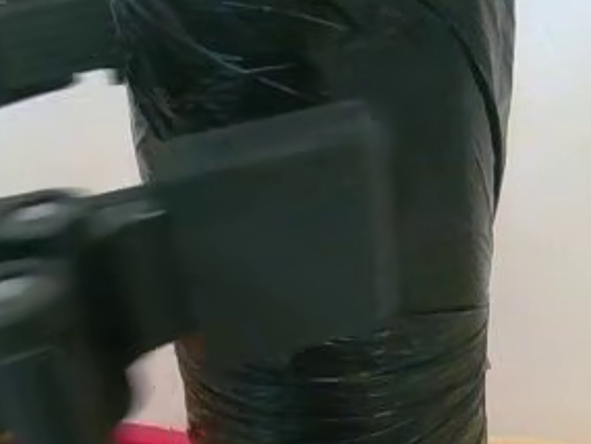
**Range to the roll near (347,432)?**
10.5 cm or so.

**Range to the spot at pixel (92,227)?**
7.3 cm or so.

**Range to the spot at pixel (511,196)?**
39.3 cm or so.

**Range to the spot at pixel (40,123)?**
45.3 cm or so.

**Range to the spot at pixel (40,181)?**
46.5 cm or so.

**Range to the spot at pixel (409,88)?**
9.0 cm or so.

